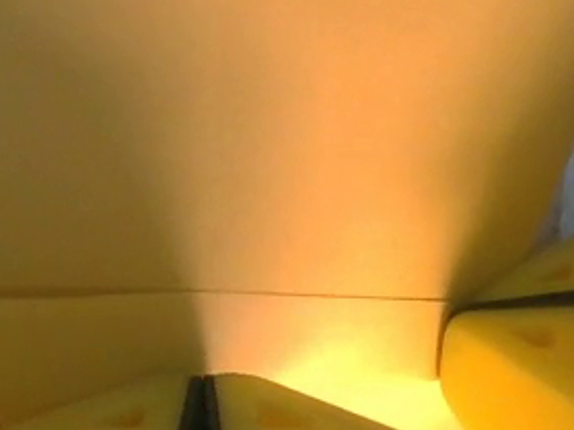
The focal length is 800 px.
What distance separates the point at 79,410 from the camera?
79 millimetres

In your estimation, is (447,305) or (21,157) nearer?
(21,157)

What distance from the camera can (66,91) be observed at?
6.9 cm

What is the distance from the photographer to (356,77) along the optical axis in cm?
9.1

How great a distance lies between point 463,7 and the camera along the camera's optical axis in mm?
97

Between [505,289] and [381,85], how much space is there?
4.4 cm

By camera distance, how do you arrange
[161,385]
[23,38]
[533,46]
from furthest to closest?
[533,46] > [161,385] > [23,38]

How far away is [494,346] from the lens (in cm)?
11.2

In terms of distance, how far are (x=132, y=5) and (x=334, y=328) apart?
53 mm

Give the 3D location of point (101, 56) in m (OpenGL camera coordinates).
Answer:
(-0.017, 0.014, -0.070)

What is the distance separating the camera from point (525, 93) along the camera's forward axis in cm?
11.2

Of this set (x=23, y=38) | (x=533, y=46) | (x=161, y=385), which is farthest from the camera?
(x=533, y=46)

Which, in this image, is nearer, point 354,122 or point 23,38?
point 23,38

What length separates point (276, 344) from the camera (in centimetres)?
10.1

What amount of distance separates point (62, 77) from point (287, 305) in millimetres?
43

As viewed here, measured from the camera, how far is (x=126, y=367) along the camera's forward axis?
0.087 meters

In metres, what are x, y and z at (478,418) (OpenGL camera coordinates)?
(0.026, -0.028, -0.119)

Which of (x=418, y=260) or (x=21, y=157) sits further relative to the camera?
(x=418, y=260)

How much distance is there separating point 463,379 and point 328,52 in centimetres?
5.6

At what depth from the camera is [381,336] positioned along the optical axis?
0.373ft

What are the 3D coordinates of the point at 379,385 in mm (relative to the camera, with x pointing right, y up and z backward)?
(13, -24, -118)

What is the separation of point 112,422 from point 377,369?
49 millimetres

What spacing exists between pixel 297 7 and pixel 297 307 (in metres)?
0.038
